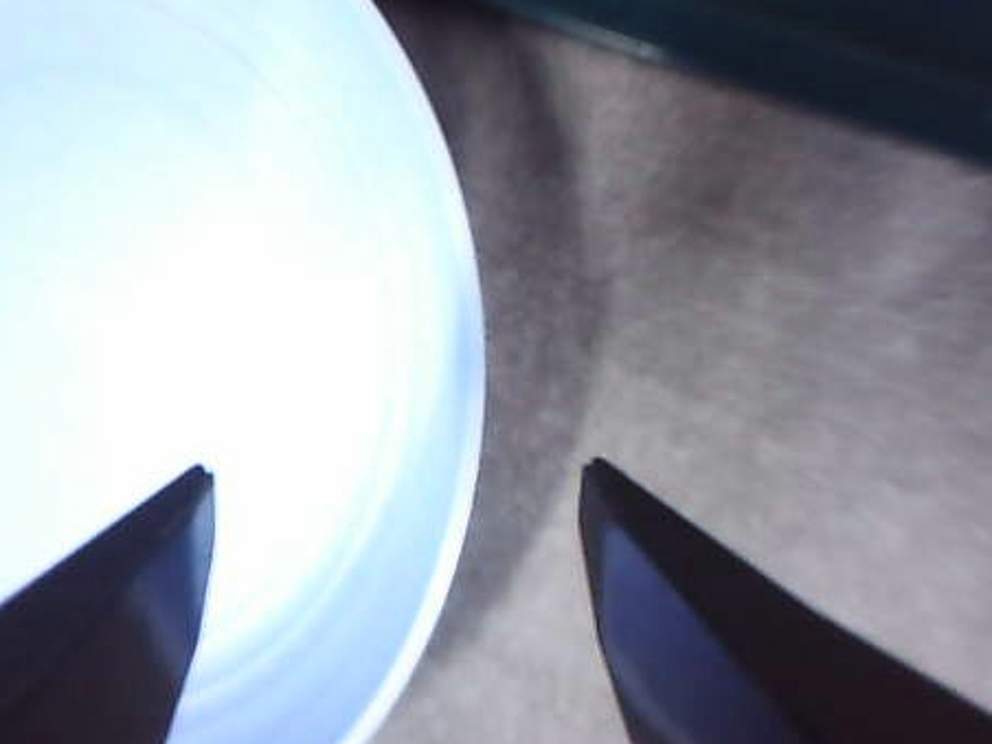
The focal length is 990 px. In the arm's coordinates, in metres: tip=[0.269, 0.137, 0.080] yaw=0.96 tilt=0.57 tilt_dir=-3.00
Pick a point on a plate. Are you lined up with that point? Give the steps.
Plate: pixel (73, 205)
Where the gripper would land: (527, 433)
Gap right in the picture ≈ -0.098 m
Gap up in the picture ≈ 0.042 m
Picture right, in the arm's axes = (cos(yaw), sin(yaw)) = (cos(0.96), sin(0.96)) = (0.574, 0.819)
Picture up, in the arm's axes = (-sin(yaw), cos(yaw)) = (-0.819, 0.574)
Move = gap right × picture right + gap up × picture up = -0.098 × (0.574, 0.819) + 0.042 × (-0.819, 0.574) = (-0.091, -0.056) m
Goal = tip + move = (0.269, 0.137) + (-0.091, -0.056) = (0.178, 0.081) m
Distance to move = √((-0.091)² + (-0.056)²) = 0.107 m
Lined up (within 0.02 m)? 0.107 ≥ 0.02, so no
